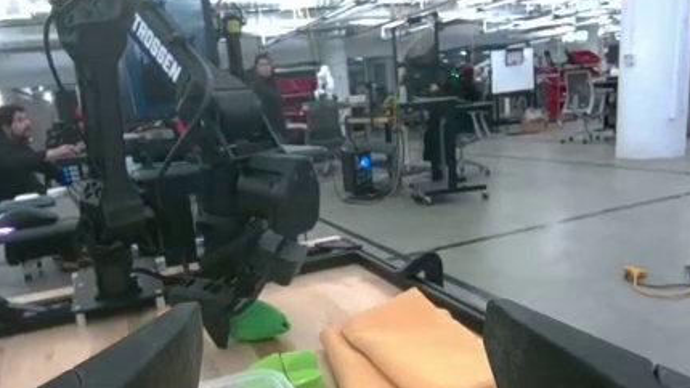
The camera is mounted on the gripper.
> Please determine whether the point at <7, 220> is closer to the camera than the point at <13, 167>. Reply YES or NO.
YES
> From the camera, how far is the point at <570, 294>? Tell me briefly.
Approximately 2.836m.
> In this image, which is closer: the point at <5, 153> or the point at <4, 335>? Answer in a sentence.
That's the point at <4, 335>.
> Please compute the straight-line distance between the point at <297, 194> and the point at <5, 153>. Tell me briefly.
2.693m
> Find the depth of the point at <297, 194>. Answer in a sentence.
I'd say 0.494m.
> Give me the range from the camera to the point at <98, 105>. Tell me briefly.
Depth: 0.626m.
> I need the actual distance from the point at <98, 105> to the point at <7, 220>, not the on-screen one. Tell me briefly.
Somewhere around 0.550m.
